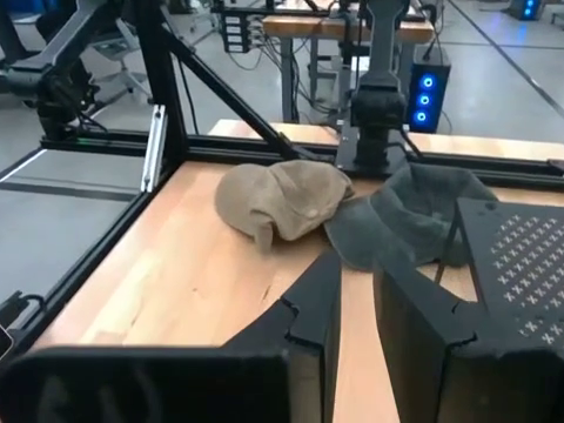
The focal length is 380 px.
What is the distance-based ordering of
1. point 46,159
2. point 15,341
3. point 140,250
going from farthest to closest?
point 46,159 → point 140,250 → point 15,341

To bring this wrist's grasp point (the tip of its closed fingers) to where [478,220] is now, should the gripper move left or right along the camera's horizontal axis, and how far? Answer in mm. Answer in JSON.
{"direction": "right", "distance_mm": 151}

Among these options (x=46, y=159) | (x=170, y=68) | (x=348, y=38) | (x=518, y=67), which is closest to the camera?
(x=170, y=68)

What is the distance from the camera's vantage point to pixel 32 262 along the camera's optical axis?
1688mm

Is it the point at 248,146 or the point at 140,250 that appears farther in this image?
the point at 248,146

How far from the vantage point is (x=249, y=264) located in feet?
1.659

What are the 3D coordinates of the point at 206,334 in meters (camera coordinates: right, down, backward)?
(-0.081, 0.134, -0.423)

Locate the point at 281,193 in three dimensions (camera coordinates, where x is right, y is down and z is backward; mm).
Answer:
(1, -25, -519)

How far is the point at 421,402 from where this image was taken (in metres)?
0.070

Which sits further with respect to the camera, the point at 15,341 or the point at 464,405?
the point at 15,341

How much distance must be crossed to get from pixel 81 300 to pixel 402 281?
1.575 ft

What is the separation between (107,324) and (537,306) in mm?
423

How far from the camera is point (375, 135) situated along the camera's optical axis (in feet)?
2.094

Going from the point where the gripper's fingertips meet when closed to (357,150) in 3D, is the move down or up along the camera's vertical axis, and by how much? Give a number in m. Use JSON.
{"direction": "up", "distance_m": 0.123}

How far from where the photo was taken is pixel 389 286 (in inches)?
3.45

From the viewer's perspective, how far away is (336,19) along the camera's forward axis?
5.472 ft

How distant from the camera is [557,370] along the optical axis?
0.033 m

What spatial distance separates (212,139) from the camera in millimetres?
752

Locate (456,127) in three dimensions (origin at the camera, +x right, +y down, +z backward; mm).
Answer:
(1206, -581, -2502)

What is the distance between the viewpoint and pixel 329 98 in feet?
9.315

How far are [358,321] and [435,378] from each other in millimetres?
378

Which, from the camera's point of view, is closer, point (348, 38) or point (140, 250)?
point (140, 250)

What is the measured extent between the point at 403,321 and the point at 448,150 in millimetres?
723

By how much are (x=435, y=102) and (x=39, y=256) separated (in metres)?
2.236

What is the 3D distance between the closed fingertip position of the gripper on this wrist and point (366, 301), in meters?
0.358

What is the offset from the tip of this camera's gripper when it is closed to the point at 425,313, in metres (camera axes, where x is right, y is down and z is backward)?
(0.005, 0.001, 0.041)

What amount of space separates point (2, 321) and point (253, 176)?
33.0 cm
